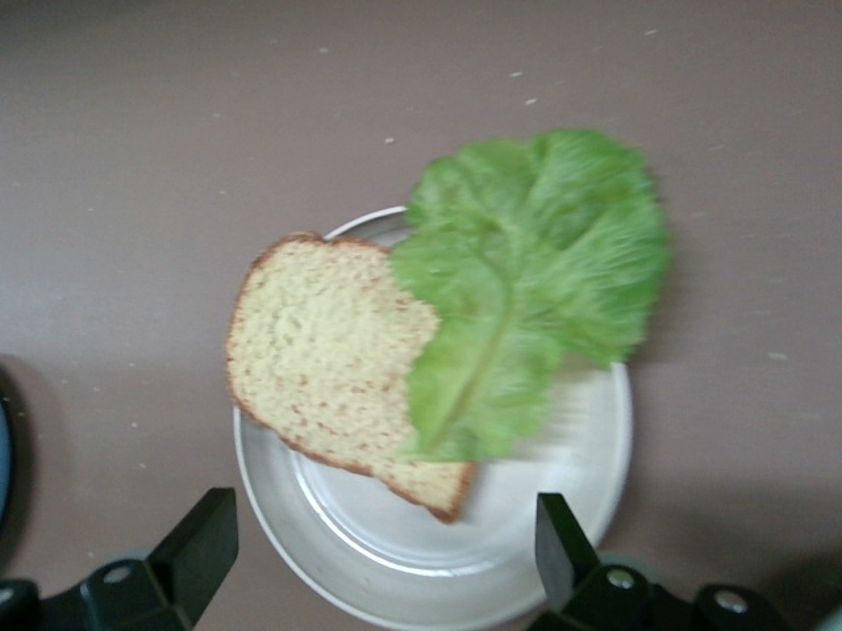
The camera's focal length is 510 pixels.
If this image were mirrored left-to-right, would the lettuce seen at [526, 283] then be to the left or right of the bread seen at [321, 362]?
left

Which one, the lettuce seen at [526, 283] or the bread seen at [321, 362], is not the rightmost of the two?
the bread

